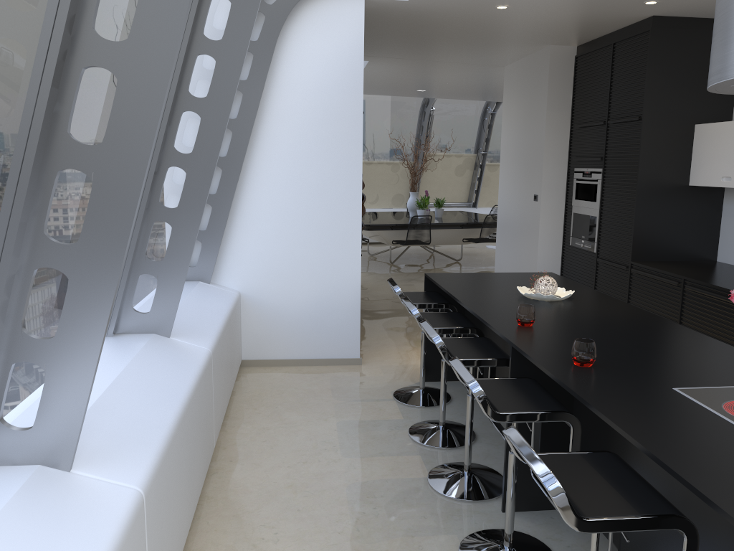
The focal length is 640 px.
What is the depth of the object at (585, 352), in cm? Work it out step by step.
Opposite edges: (583, 338), (583, 367)
Physical size: about 12.0 cm
Size in pixels = 367 - 338 = 29 px
Depth = focal length * physical size / size in pixels = 640 * 12.0 / 29 = 264.8 cm
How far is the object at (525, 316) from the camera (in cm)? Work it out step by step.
Opposite edges: (525, 303), (525, 326)
Physical size: about 11.7 cm
Size in pixels = 326 - 303 = 23 px
Depth = focal length * physical size / size in pixels = 640 * 11.7 / 23 = 325.6 cm
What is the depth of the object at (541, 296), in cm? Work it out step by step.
Opposite edges: (518, 290), (575, 291)
Physical size: about 35.8 cm
Size in pixels = sqrt((575 - 518)^2 + (291 - 290)^2) = 57 px
Depth = focal length * physical size / size in pixels = 640 * 35.8 / 57 = 402.0 cm
